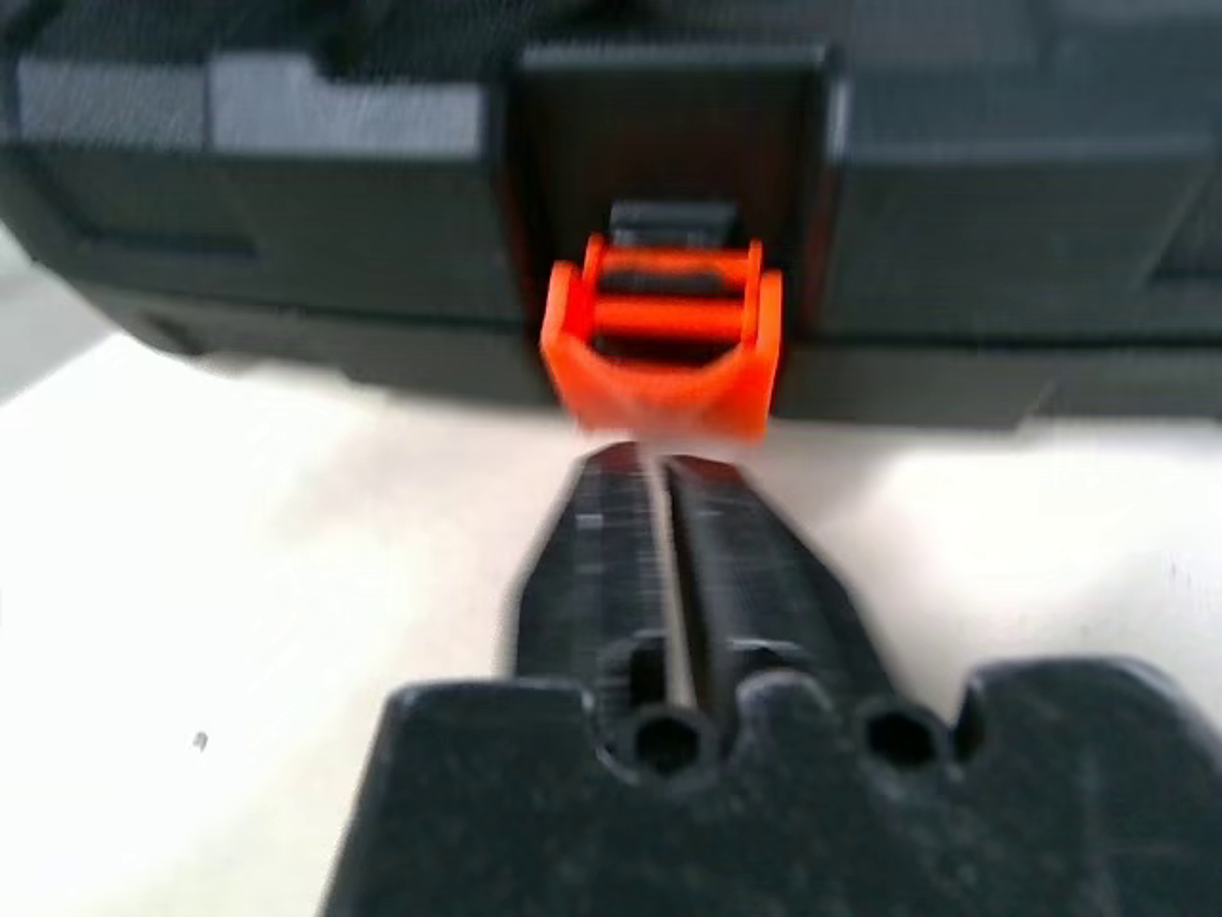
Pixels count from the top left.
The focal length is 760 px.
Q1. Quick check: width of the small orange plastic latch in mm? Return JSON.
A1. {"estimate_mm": 29}

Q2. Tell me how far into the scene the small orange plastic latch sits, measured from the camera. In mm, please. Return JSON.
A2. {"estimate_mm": 100}

